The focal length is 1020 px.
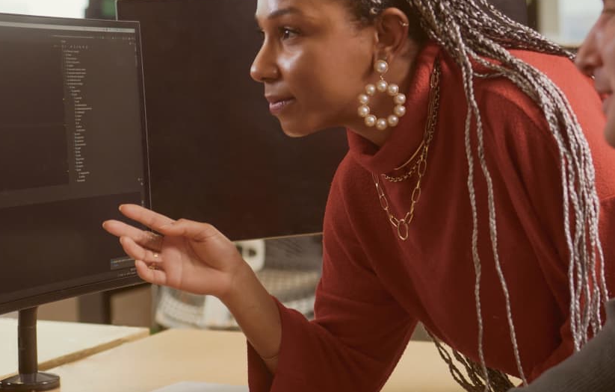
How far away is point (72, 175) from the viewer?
3.98 feet

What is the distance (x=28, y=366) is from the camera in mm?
1410

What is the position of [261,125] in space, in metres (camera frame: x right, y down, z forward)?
(-0.07, -0.11, 1.54)

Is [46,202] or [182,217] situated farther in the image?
[182,217]

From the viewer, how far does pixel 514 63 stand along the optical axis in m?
1.18

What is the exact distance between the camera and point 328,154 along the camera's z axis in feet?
5.20

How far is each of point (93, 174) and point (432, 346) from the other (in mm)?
706

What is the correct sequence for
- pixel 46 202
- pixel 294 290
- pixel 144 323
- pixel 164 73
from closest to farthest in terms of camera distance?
pixel 46 202, pixel 164 73, pixel 294 290, pixel 144 323

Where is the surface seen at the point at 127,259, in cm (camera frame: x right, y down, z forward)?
(-23, 8, 130)

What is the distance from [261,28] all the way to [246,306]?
1.15 feet

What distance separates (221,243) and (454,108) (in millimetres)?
321

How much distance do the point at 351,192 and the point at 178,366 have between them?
389 millimetres

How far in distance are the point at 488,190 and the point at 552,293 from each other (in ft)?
0.48

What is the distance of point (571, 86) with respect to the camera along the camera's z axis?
1.19 m

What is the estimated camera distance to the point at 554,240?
1.15 m

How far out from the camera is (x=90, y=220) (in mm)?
1243

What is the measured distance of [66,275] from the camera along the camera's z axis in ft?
3.99

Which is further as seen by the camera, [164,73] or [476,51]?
[164,73]

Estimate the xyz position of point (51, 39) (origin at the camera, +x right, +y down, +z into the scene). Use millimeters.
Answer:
(-301, -184, 1192)

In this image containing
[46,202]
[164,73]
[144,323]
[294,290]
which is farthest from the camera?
[144,323]

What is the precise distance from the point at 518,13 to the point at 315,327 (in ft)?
1.89

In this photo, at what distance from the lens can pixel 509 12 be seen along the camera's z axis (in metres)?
1.54
